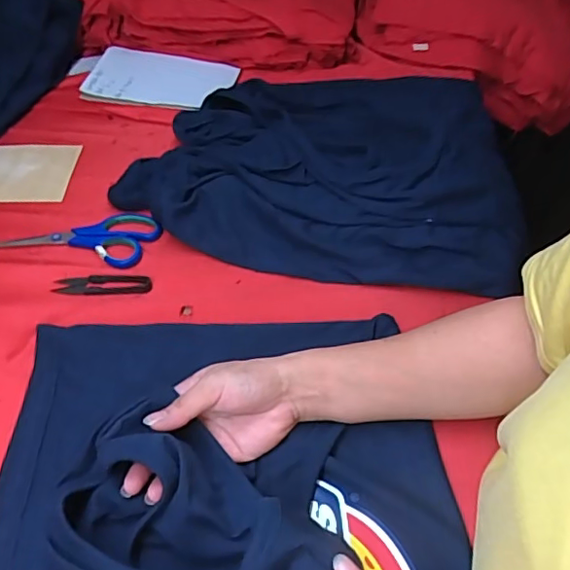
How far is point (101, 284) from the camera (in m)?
0.55
